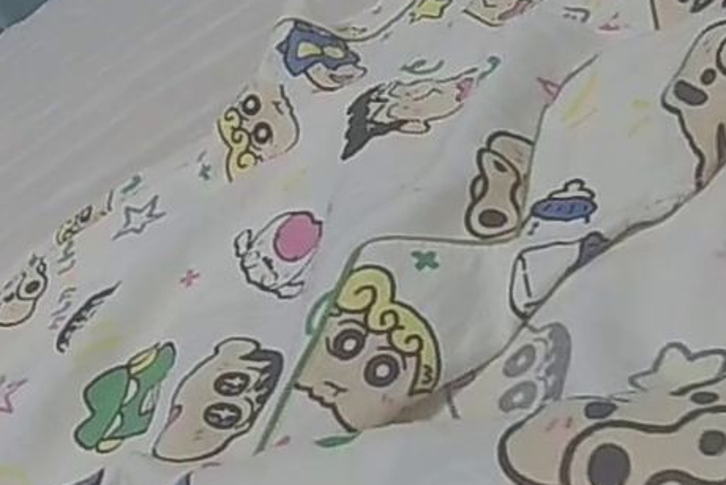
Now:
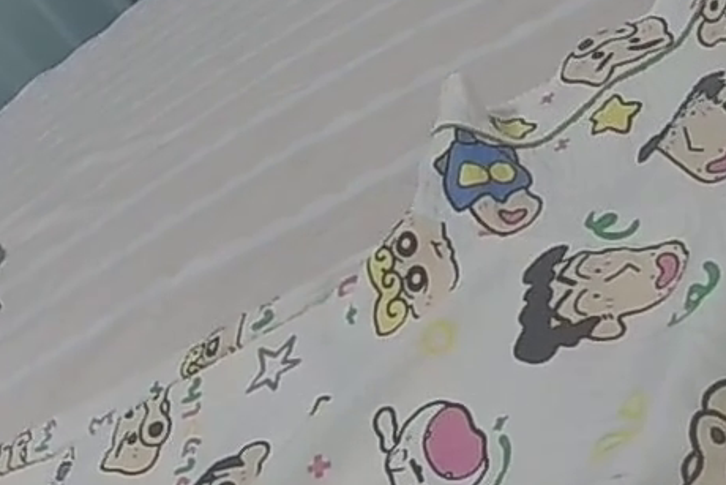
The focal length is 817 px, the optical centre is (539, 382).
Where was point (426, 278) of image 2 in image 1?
[271, 132]
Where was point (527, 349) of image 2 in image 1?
[349, 151]
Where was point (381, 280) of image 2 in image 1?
[230, 136]
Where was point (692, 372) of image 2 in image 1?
[478, 127]
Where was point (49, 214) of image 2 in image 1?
out of view
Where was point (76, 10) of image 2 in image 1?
out of view
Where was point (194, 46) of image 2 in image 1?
[67, 46]
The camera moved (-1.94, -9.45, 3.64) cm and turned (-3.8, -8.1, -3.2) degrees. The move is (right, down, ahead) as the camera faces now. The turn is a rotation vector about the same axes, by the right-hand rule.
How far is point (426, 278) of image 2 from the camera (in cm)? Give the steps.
In image 1: (271, 132)
Lens distortion: too large to triangulate
Estimated depth ≈ 30.1 cm
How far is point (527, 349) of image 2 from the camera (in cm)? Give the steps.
In image 1: (349, 151)
Lens distortion: small
With the camera's turn undone = (349, 151) rotated by (3.8, 8.1, 3.2) degrees = (479, 90)
Parallax in y = 90 - 349 = -259 px
Pixels from centre = 90 - 382 = -292 px
Depth = (focal length × move down - pixels from centre × move ahead) / parallax = (817 × (-9.45) - (-292) × 3.64) / (-259) = (-7720.65 - (-1062.88)) / (-259) = -6657.77 / (-259) = 25.7 cm
